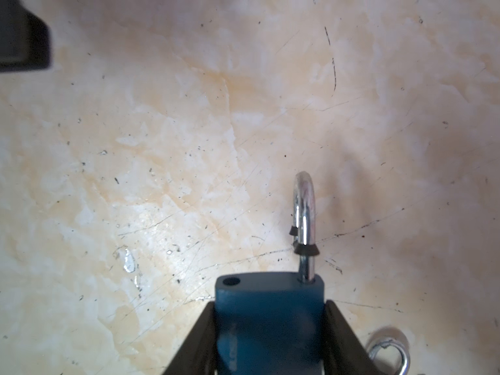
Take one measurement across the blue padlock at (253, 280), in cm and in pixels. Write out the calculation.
True size ≈ 4.3 cm
Edges: (216, 280), (322, 280)
Apparent size = 322 − 216 = 106 px
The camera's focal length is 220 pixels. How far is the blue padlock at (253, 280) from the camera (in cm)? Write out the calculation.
Distance from the camera = focal length × true size ÷ apparent size = 220 × 4.3 ÷ 106 = 8.9 cm
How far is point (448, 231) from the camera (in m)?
0.169
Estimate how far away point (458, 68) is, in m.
0.169
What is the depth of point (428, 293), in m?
0.169
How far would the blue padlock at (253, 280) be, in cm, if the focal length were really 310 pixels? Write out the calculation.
Distance from the camera = focal length × true size ÷ apparent size = 310 × 4.3 ÷ 106 = 12.6 cm
